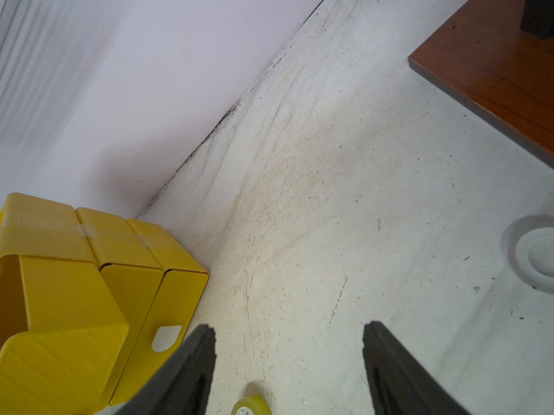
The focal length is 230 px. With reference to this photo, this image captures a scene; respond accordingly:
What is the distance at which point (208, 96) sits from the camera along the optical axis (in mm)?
447

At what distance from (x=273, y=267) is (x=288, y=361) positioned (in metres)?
0.10

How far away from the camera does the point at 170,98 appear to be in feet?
1.40

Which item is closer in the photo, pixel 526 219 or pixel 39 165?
pixel 526 219

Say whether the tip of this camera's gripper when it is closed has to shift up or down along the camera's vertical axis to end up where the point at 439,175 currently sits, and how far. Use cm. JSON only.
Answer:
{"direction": "up", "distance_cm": 7.7}

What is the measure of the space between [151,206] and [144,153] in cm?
14.7

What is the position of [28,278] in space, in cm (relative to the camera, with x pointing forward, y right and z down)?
(19.9, -20.2, 5.4)

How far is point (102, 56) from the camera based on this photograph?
356mm

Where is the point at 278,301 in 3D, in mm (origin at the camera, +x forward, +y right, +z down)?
(292, 3, 108)

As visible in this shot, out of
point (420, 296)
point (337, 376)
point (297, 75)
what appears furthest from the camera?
point (297, 75)

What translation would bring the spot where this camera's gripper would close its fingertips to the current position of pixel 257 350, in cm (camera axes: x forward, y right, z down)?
(19.6, -2.8, 11.6)

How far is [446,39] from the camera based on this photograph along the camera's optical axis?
23.0 cm

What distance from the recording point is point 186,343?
0.08 metres

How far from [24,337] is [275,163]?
0.960ft

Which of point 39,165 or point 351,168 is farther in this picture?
point 39,165

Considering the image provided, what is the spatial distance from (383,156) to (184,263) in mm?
318

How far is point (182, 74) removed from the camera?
0.41 m

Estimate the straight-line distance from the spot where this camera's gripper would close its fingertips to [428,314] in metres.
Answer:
0.17

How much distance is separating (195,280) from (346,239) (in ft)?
0.78

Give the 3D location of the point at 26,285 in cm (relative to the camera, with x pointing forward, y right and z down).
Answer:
(19.0, -19.5, 5.6)

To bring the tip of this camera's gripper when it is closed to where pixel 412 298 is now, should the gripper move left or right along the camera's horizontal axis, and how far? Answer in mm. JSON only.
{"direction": "right", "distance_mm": 117}

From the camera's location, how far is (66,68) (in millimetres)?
354

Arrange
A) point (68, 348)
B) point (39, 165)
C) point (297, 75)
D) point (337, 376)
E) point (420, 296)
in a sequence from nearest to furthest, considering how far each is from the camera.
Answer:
point (68, 348)
point (420, 296)
point (337, 376)
point (297, 75)
point (39, 165)

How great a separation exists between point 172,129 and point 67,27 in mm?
187

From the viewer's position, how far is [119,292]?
0.934 ft

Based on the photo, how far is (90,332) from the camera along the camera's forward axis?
17.9 cm
